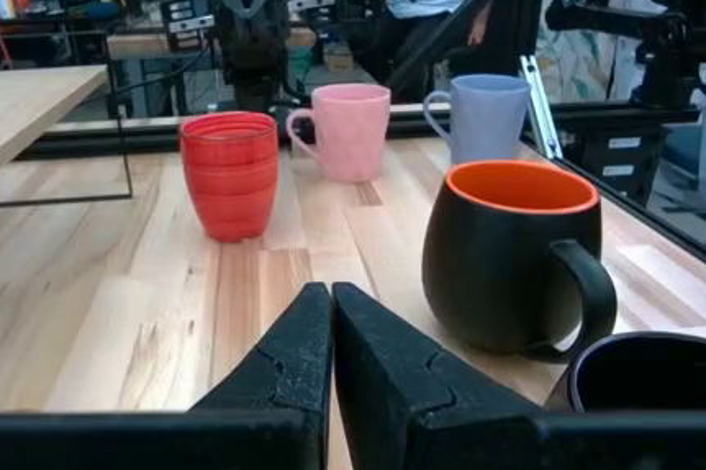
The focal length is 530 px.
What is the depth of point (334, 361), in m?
0.09
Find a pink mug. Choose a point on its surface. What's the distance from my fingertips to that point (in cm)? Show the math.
Where the fingertips would meet: at (329, 307), depth ~ 11.0 cm
Pink mug: at (349, 112), depth ~ 56.4 cm
Ahead = object depth - fingertip depth = 56.4 - 11.0 = 45.4 cm
Right of the fingertips ~ 6.4 cm
Down from the fingertips ~ -12.8 cm
Distance = sqrt(ahead**2 + right**2 + down**2) = sqrt(45.4**2 + 6.4**2 + (-12.8)**2) = 47.6 cm
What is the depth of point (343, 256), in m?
0.46
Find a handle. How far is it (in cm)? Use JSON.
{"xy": [593, 280], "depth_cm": 26.0}
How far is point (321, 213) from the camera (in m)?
0.54
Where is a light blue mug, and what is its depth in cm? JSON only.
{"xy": [488, 97], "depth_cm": 58.0}
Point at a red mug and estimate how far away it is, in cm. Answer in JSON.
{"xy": [230, 141], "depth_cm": 43.2}
